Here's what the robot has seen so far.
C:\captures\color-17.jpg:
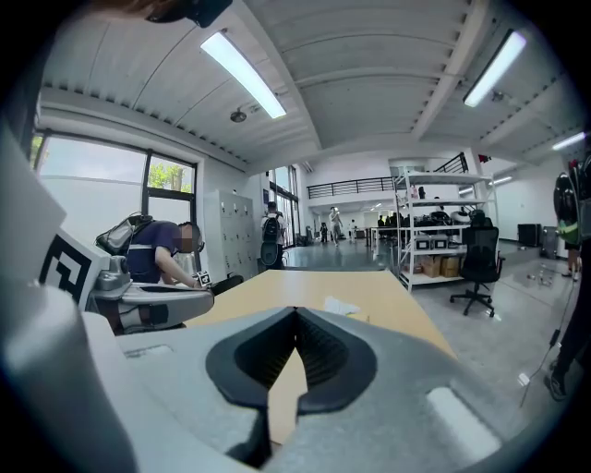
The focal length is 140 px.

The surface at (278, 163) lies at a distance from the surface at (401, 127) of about 2.48m.
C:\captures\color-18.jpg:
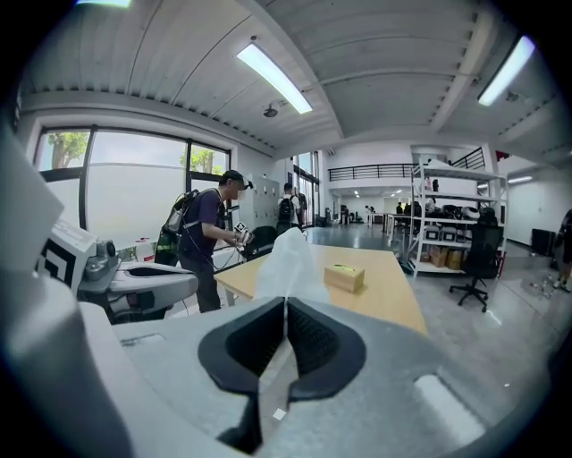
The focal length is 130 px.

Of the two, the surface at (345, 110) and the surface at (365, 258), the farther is the surface at (345, 110).
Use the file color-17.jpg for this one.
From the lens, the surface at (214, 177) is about 2.23m away.
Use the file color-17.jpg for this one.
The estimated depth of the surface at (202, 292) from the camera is 0.14m.
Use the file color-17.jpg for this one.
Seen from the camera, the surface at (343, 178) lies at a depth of 4.57m.
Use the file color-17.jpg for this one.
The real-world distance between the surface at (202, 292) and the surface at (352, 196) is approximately 5.02m.
